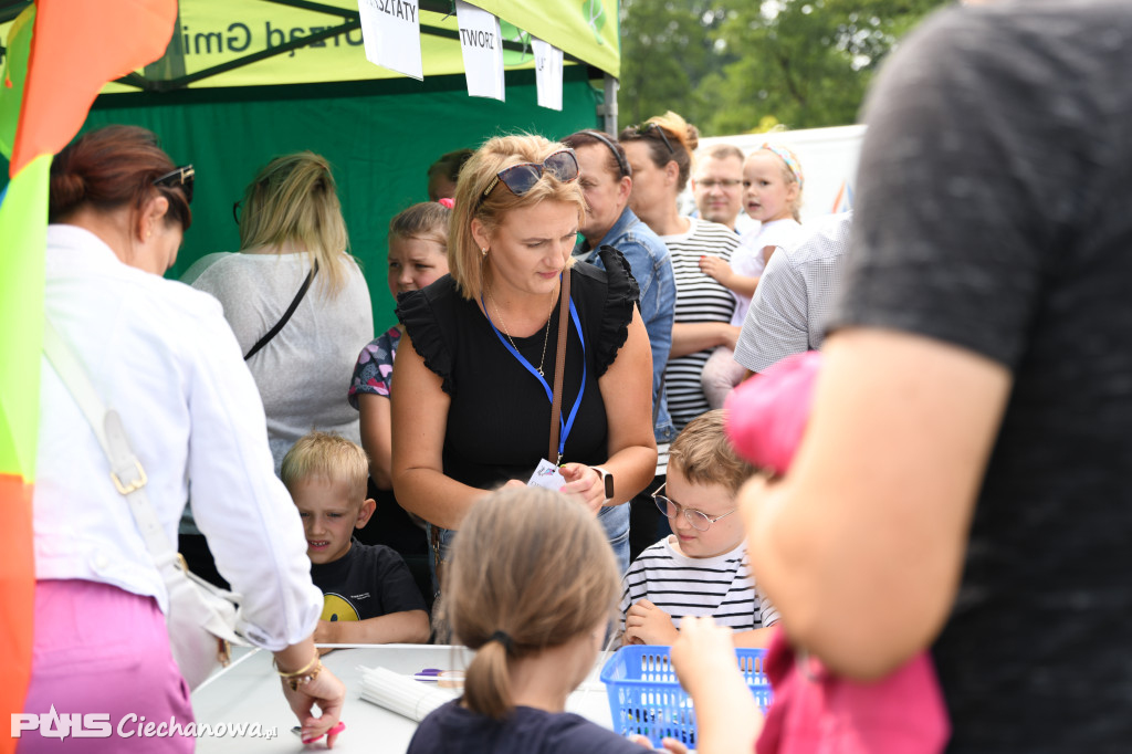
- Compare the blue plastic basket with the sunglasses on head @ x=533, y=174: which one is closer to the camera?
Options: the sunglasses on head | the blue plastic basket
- the blue plastic basket
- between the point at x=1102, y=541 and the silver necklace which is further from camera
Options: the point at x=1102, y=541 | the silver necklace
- the silver necklace
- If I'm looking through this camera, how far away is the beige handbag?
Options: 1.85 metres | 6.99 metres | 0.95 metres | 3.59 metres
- 1.85 metres
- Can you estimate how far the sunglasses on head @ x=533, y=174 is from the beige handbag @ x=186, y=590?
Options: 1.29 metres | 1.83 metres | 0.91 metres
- 0.91 metres
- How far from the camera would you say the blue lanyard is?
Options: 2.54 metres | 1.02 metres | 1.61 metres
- 2.54 metres
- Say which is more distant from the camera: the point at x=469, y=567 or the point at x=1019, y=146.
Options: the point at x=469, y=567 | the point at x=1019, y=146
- the point at x=469, y=567
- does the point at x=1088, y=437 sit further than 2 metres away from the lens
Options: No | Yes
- No
